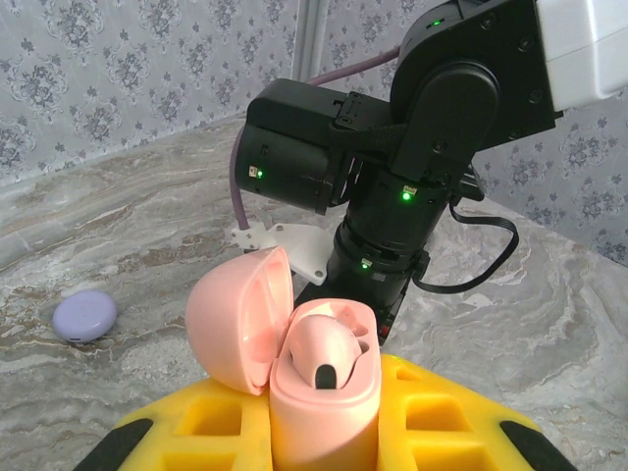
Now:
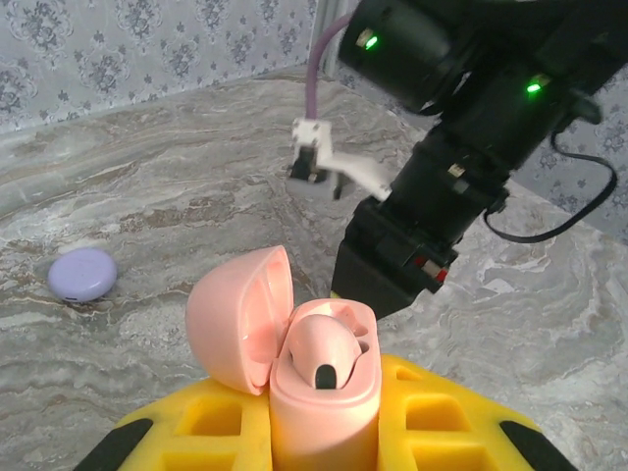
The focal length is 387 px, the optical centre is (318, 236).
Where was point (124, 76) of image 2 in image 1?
[116, 124]
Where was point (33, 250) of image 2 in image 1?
[38, 295]
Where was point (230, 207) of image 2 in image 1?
[220, 242]
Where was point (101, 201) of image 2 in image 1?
[99, 245]
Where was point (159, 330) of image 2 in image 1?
[158, 363]
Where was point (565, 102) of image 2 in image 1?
moved
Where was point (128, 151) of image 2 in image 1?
[122, 195]
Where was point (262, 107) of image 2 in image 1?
hidden
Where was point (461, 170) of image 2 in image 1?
moved
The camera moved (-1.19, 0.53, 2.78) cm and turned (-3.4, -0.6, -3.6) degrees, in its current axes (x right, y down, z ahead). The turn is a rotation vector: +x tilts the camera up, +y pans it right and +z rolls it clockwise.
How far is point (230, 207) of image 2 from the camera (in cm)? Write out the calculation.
In image 1: (220, 242)
Lens distortion: small
Without the rotation = (220, 242) rotated by (3.4, 0.6, 3.6) degrees = (225, 213)
Shift in y = 213 - 207 = 6 px, too small to triangulate
Depth ≈ 42.2 cm
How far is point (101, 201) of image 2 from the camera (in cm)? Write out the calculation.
In image 1: (99, 245)
Lens distortion: small
Without the rotation = (99, 245) rotated by (3.4, 0.6, 3.6) degrees = (105, 208)
Shift in y = 208 - 201 = 7 px, too small to triangulate
Depth ≈ 39.2 cm
